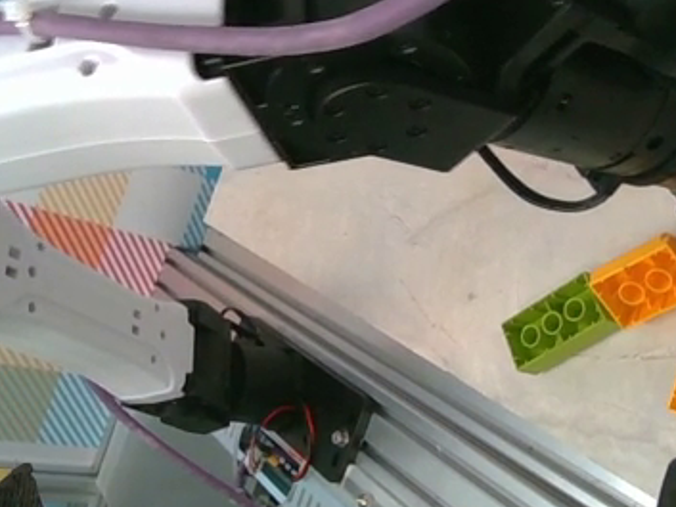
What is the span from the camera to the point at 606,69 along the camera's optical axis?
0.227 metres

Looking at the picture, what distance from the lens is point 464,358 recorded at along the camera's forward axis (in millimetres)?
503

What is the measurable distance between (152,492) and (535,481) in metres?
0.472

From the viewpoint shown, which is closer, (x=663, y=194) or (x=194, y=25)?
(x=194, y=25)

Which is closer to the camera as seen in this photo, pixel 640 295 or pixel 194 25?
pixel 194 25

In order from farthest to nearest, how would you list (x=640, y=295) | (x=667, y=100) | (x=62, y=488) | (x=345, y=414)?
(x=62, y=488) → (x=345, y=414) → (x=640, y=295) → (x=667, y=100)

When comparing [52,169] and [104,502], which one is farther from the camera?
[104,502]

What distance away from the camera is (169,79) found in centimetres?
20.5

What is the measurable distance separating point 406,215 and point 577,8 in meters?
0.388

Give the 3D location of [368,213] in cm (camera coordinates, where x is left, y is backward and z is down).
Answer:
(-2.5, -61.5, -3.3)

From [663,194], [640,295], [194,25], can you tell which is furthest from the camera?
[663,194]

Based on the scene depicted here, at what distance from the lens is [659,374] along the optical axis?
0.398 m

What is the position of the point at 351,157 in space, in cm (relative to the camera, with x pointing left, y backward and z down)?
(-0.4, -22.9, -2.9)

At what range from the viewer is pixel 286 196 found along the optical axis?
28.28 inches

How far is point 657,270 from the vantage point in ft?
1.251

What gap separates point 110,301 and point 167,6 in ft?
0.938

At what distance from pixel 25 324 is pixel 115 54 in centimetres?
23.3

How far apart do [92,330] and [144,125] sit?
9.82 inches

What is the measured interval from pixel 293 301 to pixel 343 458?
160 mm

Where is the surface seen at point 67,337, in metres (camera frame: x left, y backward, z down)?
(0.153, -0.429, 0.048)

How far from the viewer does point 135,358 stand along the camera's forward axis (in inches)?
18.78

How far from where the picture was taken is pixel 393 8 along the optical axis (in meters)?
0.180

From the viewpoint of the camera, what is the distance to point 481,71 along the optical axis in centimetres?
21.2
